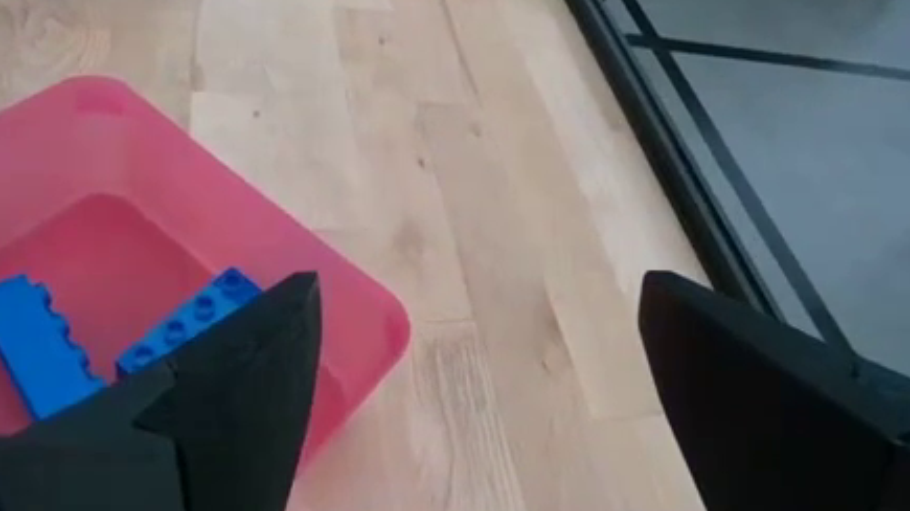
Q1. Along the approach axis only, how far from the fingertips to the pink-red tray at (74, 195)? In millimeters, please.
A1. The pink-red tray at (74, 195): 200 millimeters.

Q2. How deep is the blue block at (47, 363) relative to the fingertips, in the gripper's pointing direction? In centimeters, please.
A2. About 10.7 centimeters, forward only.

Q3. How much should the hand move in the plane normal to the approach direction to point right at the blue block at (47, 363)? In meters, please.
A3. Go 0.143 meters left and 0.090 meters down.

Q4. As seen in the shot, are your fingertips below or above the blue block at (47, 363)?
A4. The fingertips appear above the blue block at (47, 363) in the shot.

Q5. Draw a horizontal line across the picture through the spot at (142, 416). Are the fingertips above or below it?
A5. The fingertips appear above the spot at (142, 416) in the picture.

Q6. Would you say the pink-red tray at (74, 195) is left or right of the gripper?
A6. Left, that's it.

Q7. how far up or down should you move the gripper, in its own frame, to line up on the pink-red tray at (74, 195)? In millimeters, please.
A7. You'd move 62 millimeters down.

